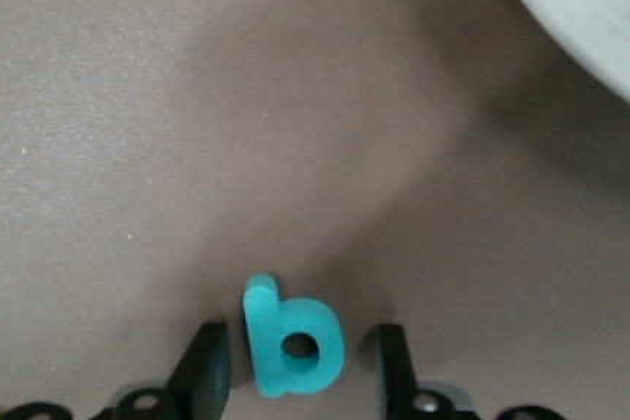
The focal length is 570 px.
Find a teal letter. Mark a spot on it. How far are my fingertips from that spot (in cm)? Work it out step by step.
Where the fingertips would meet: pixel (305, 357), depth ≈ 16.4 cm
Teal letter: pixel (282, 372), depth ≈ 15.2 cm
Ahead = object depth − fingertip depth = 15.2 − 16.4 = -1.2 cm
Right of the fingertips ≈ -0.5 cm
Down from the fingertips ≈ 0.0 cm
Straight-line distance = √(ahead² + right² + down²) = √((-1.2)² + (-0.5)² + 0.0²) = 1.3 cm
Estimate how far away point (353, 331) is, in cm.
15.8
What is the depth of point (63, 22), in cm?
14.1
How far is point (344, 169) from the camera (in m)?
0.150
